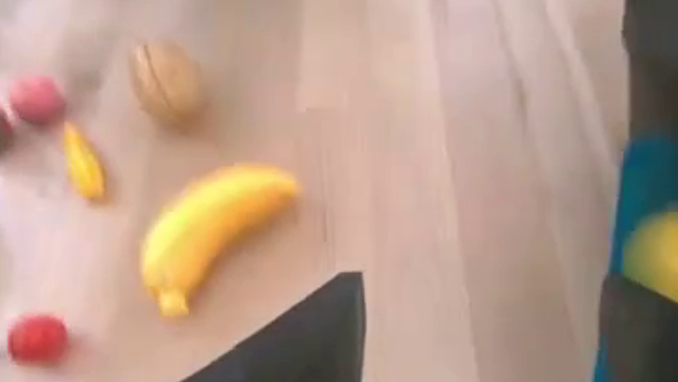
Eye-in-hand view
Q1. please estimate depth for the point at (344, 216)
A1. ~35.5 cm

Q2. Please compare the point at (242, 69) and the point at (660, 373) and say which is nearer to the camera.
A2. the point at (660, 373)

Q3. ok so the point at (631, 17) and the point at (231, 8), which one is further away from the camera in this shot
A3. the point at (231, 8)

Q4. How far apart are the point at (344, 216) and the point at (114, 19) in real space, point to point?
A4. ~27.9 cm

Q5. Please tell me the depth of the point at (114, 19) as seen from the camera.
A5. ~51.3 cm

Q6. Quick one: depth of the point at (210, 93)?
A6. ~43.9 cm

Q7. Estimate the real-world distance between the point at (210, 93) and the point at (660, 373).
A7. ~39.3 cm

